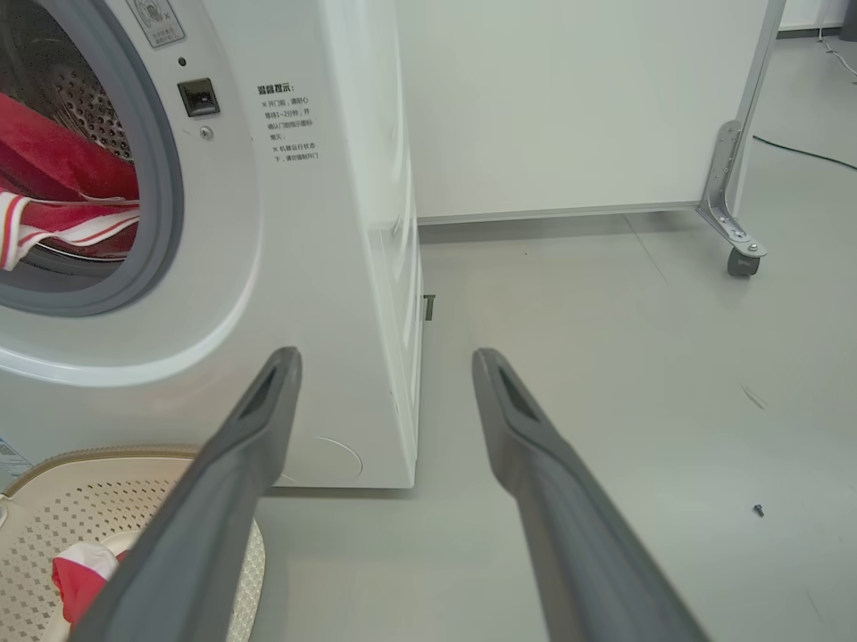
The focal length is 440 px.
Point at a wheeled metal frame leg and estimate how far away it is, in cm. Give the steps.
Position in the image: (747, 252)
Endpoints: (716, 146), (740, 276)
Size in the image = √((740 − 716)² + (276 − 146)²) = 132 px
Physical size ≈ 22.8 cm
Distance = focal length × physical size ÷ size in the image = 440 × 22.8 ÷ 132 = 76.0 cm
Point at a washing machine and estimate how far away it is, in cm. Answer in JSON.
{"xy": [77, 344], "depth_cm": 41.8}
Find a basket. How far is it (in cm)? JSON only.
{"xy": [85, 497], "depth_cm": 48.9}
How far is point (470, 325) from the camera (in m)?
0.745
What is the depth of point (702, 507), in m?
0.464
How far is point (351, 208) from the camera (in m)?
0.281
